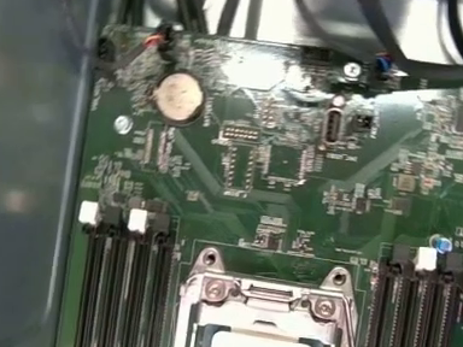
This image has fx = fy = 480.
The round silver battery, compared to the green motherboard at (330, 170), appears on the left side in the image.
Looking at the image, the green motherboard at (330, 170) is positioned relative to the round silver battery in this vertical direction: down.
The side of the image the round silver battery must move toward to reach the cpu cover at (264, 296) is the right.
